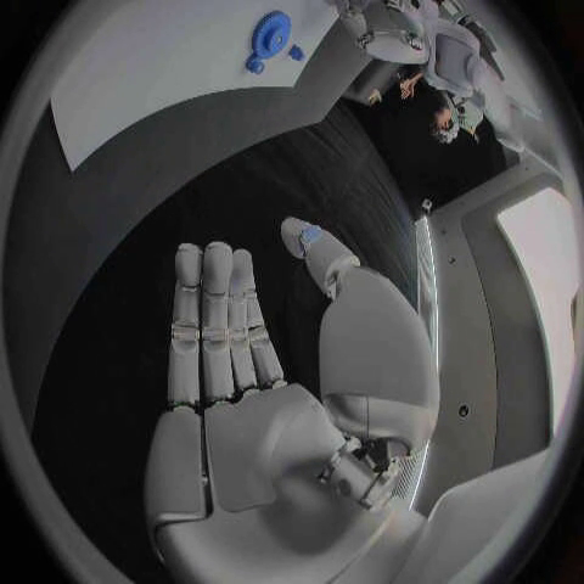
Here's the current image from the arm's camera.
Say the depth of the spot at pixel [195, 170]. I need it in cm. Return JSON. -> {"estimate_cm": 24.7}
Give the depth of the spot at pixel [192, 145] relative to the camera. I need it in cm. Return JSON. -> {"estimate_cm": 19.3}
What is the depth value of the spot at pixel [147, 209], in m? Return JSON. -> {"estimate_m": 0.196}
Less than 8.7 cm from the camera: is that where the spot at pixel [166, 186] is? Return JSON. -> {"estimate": false}
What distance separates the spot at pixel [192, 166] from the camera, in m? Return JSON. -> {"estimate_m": 0.231}
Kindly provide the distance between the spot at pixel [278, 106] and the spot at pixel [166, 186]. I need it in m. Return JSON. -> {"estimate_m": 0.282}
